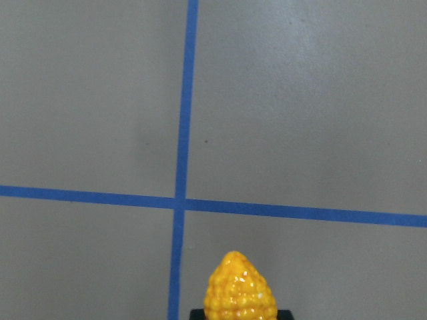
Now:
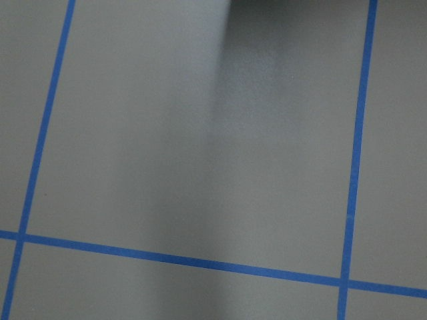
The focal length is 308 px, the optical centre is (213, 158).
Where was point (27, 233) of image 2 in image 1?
[186, 197]
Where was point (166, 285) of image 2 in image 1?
[403, 258]
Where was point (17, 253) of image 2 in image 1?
[175, 225]
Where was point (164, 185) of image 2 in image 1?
[382, 113]
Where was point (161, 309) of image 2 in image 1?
[400, 292]
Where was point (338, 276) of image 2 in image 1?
out of view
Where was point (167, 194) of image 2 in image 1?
[387, 126]
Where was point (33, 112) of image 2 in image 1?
[173, 29]
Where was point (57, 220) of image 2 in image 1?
[227, 176]
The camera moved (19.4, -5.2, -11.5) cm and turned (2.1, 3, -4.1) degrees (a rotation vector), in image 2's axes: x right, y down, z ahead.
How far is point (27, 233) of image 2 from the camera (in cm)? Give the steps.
Match in image 1: (186, 197)
Lens distortion: small
Corrected for the turn = (186, 197) rotated by (-2.1, -3, 4.1) degrees = (166, 206)
Disparity in x = 166 - 27 = 139 px
Pixels from centre = 166 - 213 = -47 px
Depth = (focal length * move right - pixels from centre * move ahead) / disparity = (308 * 19.4 - (-47) * (-11.5)) / 139 = (5975.2 - 540.5) / 139 = 5434.7 / 139 = 39.1 cm
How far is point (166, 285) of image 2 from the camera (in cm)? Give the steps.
Match in image 1: (403, 258)
Lens distortion: small
Corrected for the turn = (403, 258) rotated by (-2.1, -3, 4.1) degrees = (376, 280)
Disparity in x = 376 - 166 = 210 px
Pixels from centre = 376 - 213 = 163 px
Depth = (focal length * move right - pixels from centre * move ahead) / disparity = (308 * 19.4 - 163 * (-11.5)) / 210 = (5975.2 - (-1874.5)) / 210 = 7849.7 / 210 = 37.4 cm
